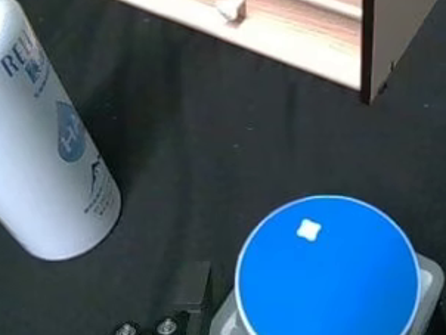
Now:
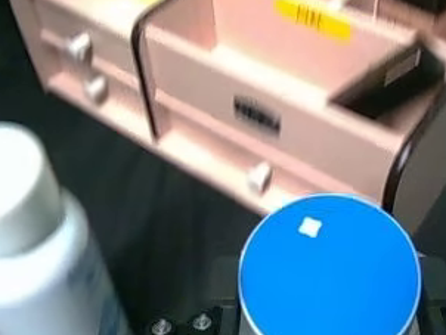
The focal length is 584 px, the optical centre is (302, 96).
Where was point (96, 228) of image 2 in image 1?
[63, 78]
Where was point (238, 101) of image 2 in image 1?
out of view
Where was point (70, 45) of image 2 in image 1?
out of view
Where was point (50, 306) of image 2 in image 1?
out of view
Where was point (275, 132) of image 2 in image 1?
out of view
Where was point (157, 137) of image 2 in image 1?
out of view
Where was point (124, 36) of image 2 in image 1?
out of view
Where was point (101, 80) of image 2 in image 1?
out of view
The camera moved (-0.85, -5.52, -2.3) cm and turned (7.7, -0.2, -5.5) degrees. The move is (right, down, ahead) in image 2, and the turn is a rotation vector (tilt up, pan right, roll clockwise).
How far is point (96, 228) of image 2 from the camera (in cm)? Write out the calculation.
Match in image 1: (63, 78)
Lens distortion: small
Without the rotation = (63, 78) rotated by (-7.7, 0.2, 5.5) degrees = (64, 134)
Parallax in y = 134 - 228 = -94 px
Pixels from centre = 134 - 96 = 38 px
Depth = (focal length * move down - pixels from centre * move ahead) / parallax = (584 * (-5.52) - 38 * (-2.3)) / (-94) = (-3223.68 - (-87.4)) / (-94) = -3136.28 / (-94) = 33.4 cm
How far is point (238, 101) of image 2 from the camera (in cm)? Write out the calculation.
Match in image 1: out of view, so can't triangulate
Estimated depth ≈ 30.5 cm
